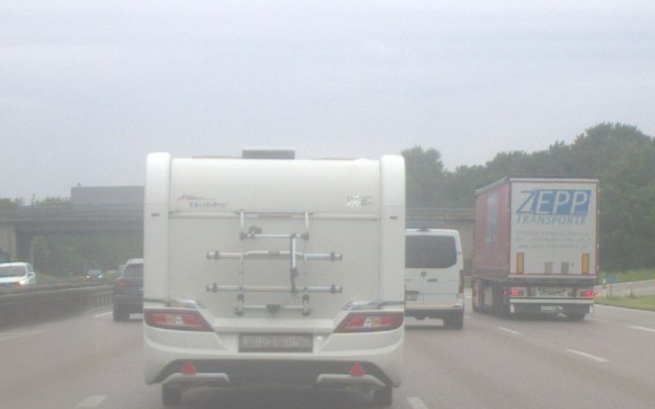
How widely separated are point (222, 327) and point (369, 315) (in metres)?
1.30

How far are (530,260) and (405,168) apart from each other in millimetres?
50278

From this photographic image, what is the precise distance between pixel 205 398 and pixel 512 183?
5141 cm

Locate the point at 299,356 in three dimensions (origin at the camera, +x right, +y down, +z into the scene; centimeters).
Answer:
(-24, 133, 2395)

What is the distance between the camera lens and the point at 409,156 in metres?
24.2

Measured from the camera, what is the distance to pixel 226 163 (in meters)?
24.2

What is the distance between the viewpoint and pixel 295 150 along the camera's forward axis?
24.4 m

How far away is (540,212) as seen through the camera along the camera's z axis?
7426cm

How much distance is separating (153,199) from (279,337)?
1.67 m

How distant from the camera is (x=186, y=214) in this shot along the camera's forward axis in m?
24.0

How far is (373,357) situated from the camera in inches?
943

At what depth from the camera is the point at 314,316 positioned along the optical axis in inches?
946

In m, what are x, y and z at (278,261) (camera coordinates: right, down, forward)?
(-0.43, 0.50, 24.04)

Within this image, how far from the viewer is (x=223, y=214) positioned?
2404cm

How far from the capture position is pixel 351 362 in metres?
23.9

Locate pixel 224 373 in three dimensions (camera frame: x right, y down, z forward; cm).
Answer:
(-91, 148, 2393)
